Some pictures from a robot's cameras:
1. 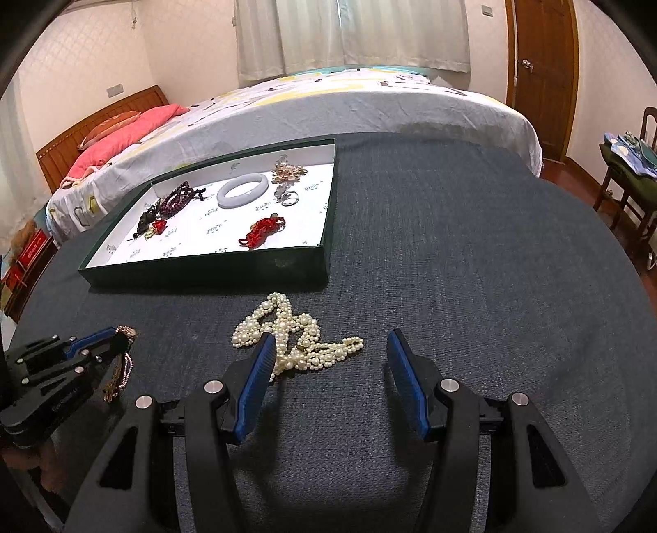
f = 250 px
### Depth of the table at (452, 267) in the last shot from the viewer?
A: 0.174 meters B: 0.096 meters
A

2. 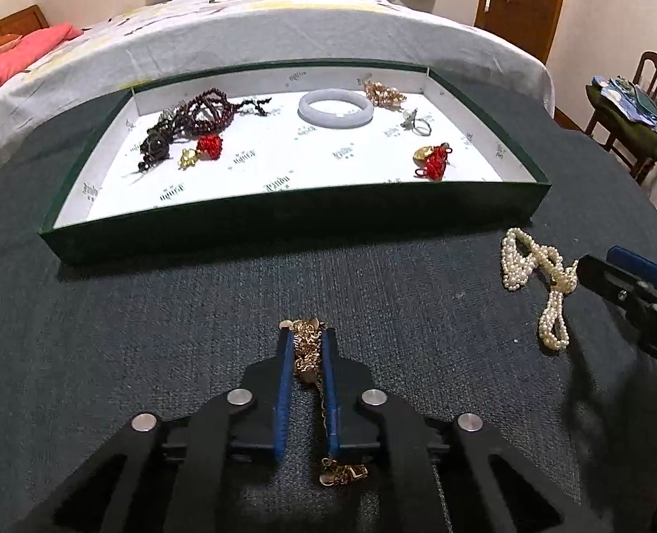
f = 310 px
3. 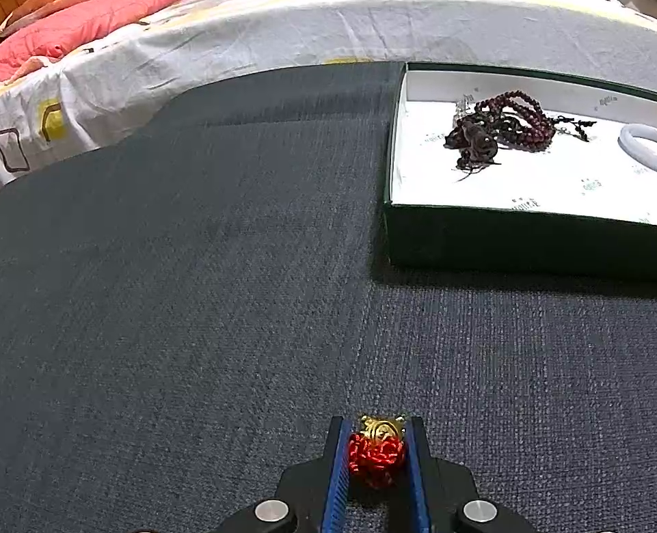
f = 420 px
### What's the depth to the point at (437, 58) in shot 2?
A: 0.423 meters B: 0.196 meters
A

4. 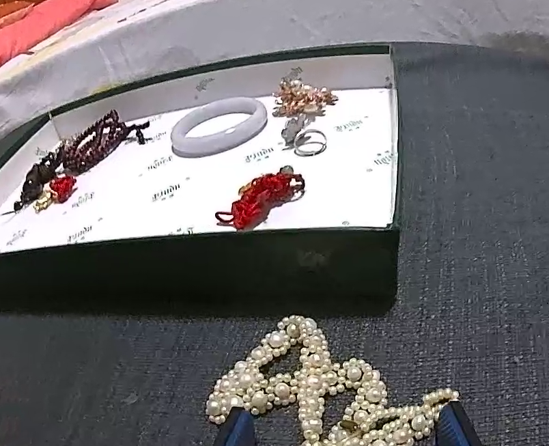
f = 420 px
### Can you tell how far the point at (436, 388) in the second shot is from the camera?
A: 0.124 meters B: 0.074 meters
A

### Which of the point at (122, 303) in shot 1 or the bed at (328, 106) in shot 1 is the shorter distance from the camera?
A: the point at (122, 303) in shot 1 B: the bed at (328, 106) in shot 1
A

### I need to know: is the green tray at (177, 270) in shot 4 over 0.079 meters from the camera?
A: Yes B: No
A

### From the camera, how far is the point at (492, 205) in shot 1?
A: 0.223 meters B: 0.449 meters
A

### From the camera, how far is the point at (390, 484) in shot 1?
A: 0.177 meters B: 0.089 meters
B

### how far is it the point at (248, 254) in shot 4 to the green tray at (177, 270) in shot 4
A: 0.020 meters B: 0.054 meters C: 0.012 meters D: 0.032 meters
D

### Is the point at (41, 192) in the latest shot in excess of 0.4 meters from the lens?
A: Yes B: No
B

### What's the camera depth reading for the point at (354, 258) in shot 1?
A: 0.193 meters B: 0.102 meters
A

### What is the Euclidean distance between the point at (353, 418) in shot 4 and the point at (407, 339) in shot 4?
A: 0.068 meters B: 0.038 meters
B

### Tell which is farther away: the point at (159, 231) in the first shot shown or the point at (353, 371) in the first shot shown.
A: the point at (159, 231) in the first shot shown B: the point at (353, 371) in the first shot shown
A

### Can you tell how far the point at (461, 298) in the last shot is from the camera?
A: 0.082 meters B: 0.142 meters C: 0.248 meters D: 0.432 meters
B

